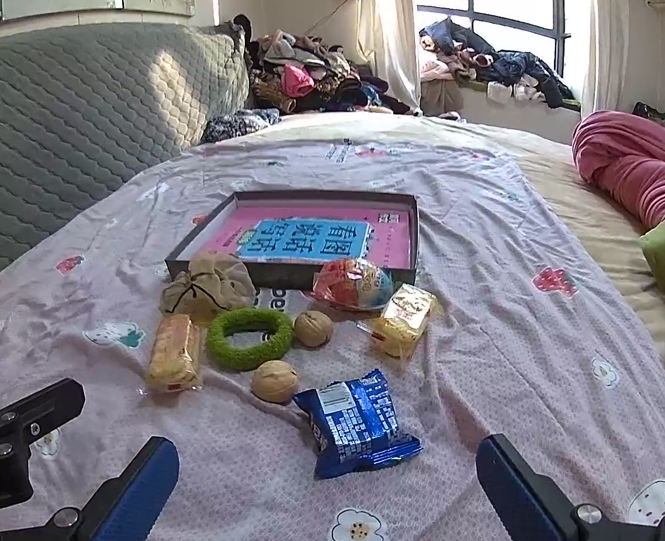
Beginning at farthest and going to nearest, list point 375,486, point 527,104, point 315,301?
point 527,104 → point 315,301 → point 375,486

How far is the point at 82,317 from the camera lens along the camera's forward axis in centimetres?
36.0

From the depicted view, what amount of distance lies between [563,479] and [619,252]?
0.501 m

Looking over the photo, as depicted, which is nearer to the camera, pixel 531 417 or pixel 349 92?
pixel 531 417

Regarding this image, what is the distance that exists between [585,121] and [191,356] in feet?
3.505

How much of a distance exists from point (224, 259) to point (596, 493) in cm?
40.3

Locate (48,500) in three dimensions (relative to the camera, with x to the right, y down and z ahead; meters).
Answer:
(-0.221, 0.162, 0.166)

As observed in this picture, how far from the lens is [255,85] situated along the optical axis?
1.756 metres

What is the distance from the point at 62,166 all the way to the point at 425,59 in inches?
100.18

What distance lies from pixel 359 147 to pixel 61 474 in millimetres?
929

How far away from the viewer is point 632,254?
0.481 meters

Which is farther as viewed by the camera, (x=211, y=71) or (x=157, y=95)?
(x=211, y=71)

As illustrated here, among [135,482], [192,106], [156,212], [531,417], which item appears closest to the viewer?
[135,482]

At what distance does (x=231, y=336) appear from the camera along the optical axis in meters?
0.329

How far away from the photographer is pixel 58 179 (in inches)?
26.87

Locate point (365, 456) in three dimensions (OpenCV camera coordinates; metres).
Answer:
(0.021, 0.114, 0.201)

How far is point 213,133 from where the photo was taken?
1.320 metres

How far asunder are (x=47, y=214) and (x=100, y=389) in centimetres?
65.9

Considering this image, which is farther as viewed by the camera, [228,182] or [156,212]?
[228,182]

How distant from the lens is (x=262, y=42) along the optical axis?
192.7cm

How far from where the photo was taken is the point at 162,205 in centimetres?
66.2

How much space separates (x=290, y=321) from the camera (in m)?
0.315

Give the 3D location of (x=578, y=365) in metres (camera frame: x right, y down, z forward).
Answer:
(0.224, 0.075, 0.263)
